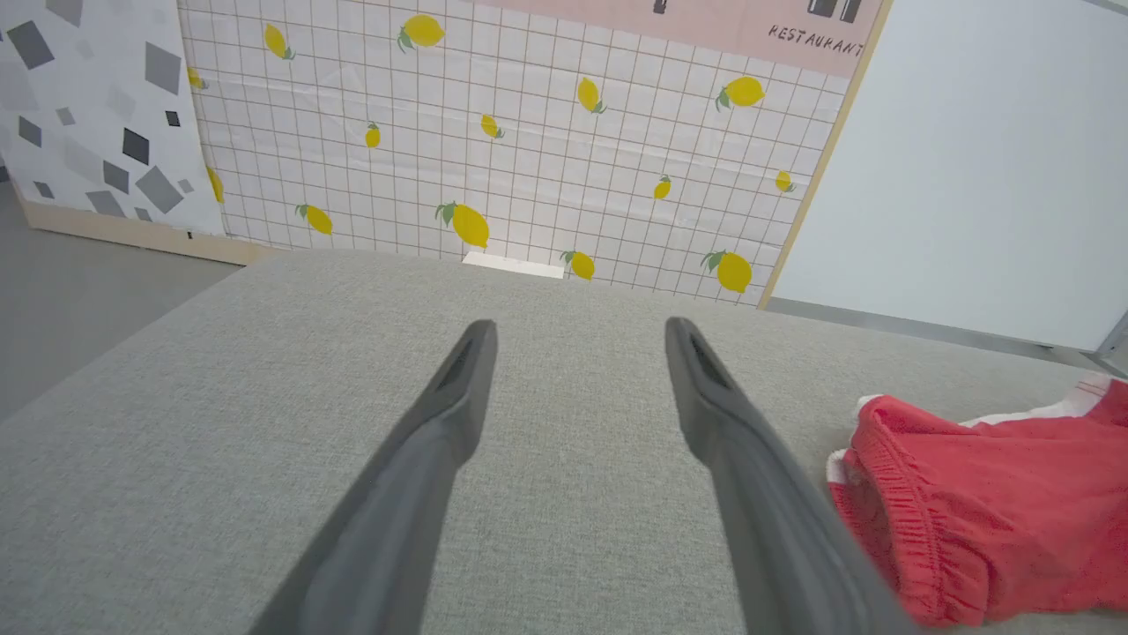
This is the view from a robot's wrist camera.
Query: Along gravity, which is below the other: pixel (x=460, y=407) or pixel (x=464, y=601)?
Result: pixel (x=464, y=601)
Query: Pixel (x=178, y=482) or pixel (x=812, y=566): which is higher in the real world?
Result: pixel (x=812, y=566)
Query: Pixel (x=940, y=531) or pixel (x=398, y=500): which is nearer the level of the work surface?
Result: pixel (x=940, y=531)
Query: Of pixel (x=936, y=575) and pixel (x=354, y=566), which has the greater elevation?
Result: pixel (x=354, y=566)
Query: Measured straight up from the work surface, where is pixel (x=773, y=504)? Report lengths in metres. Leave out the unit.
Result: 0.143
